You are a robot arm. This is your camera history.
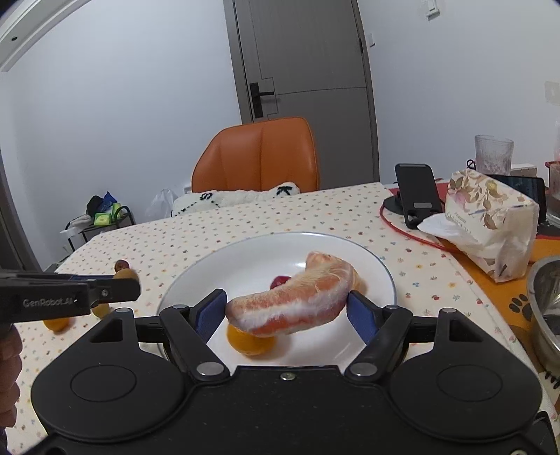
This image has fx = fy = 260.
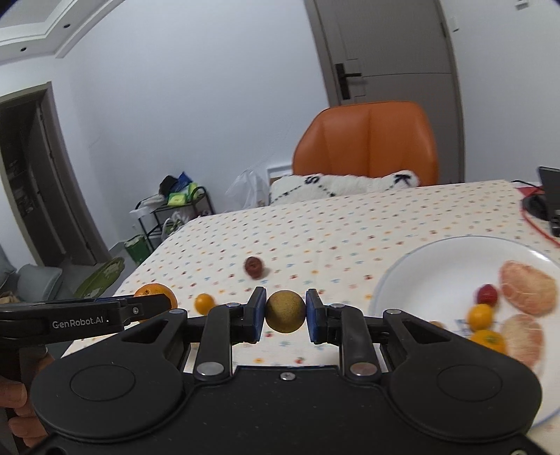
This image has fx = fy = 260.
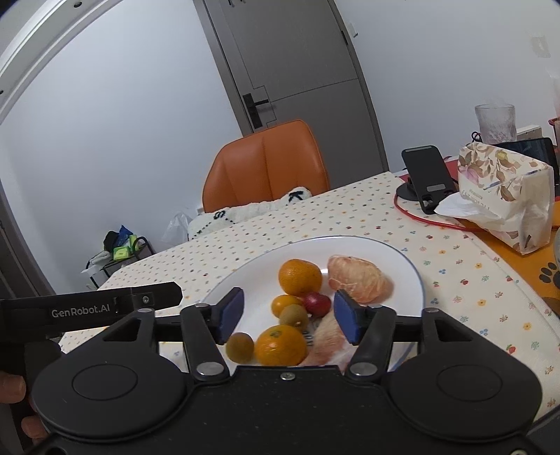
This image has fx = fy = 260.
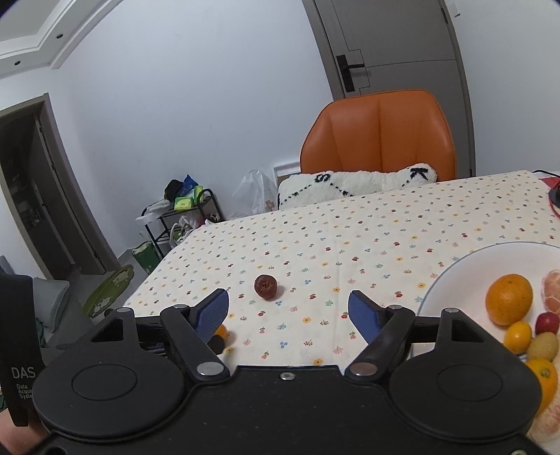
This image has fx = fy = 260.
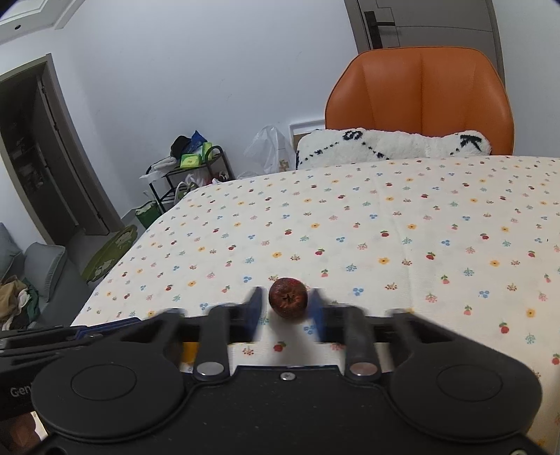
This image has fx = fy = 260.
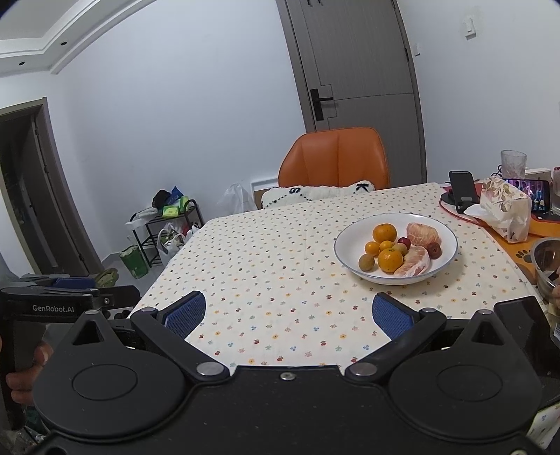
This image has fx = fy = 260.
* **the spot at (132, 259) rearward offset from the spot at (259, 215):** 124.8 cm
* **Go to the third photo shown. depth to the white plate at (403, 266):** 20.0 cm
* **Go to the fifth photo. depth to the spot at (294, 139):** 146.8 cm
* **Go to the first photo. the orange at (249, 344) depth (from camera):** 17.8 cm
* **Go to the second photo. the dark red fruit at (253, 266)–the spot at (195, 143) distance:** 169.1 cm
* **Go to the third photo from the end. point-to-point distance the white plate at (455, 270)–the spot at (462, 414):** 17.5 cm
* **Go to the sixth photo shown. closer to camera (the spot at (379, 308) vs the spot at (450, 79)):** The spot at (379, 308)
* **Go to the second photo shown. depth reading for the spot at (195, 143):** 173.4 cm
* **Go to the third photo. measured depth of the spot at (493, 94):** 52.4 cm
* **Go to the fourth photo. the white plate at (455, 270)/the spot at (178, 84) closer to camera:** The white plate at (455, 270)
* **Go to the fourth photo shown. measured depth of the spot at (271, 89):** 143.5 cm
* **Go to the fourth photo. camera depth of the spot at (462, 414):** 3.4 cm
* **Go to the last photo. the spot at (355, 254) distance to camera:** 43.3 cm
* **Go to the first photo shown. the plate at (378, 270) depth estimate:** 21.6 cm
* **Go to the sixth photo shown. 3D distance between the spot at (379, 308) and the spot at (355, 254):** 32.0 cm
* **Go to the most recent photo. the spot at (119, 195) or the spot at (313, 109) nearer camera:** The spot at (313, 109)
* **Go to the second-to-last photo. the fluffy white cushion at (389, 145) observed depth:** 50.9 cm
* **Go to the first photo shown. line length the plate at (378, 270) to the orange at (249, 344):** 12.3 cm
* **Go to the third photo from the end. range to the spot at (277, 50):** 129.7 cm
